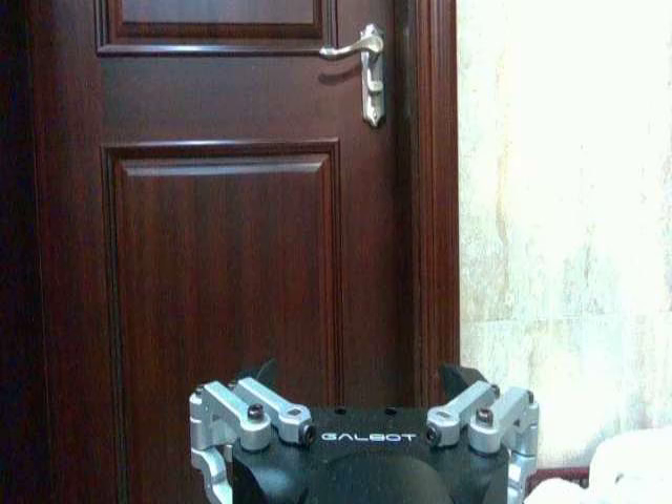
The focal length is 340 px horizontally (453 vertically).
depth from camera for the spot at pixel (574, 474)
Measure in inches. Number only. Answer: 23.4
Camera-to-door at (221, 261) range in inches? Number only. Answer: 25.9
From this vantage point, how far off is the spot at pixel (126, 252) in inches? Number only. Answer: 25.3
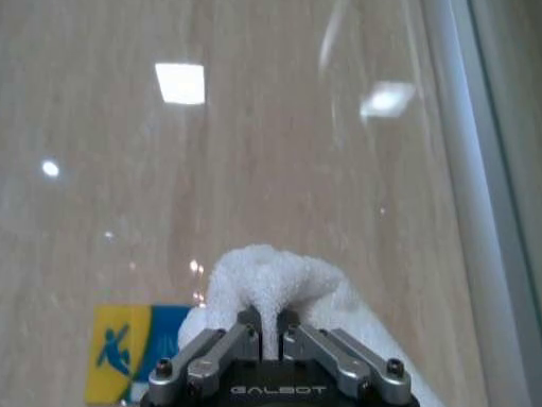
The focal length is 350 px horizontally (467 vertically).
depth from camera for the small blue-and-yellow sticker at (125, 367)
Measure in inches. Number only. Answer: 11.3
Camera-to-white towel at (274, 283) range in inches? Number only. Answer: 8.1
From this vantage point, how far off is the spot at pixel (313, 371) in inches? Number only. Answer: 5.5
